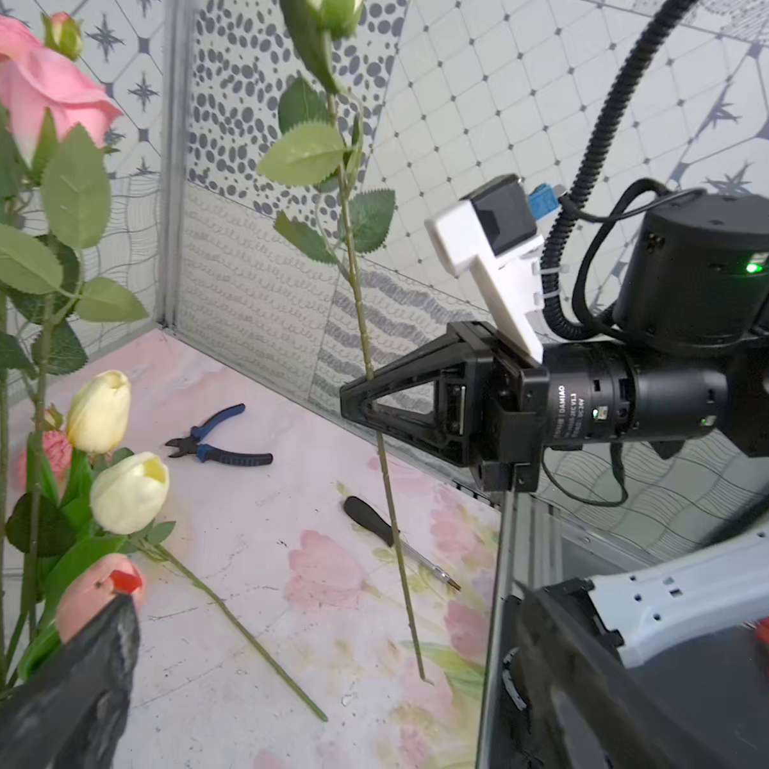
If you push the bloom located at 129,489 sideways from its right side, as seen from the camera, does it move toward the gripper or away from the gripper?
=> away from the gripper
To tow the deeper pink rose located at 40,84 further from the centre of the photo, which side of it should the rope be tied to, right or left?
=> left
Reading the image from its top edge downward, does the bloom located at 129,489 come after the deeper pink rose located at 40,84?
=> yes
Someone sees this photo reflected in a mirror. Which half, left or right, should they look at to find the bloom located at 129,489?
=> right
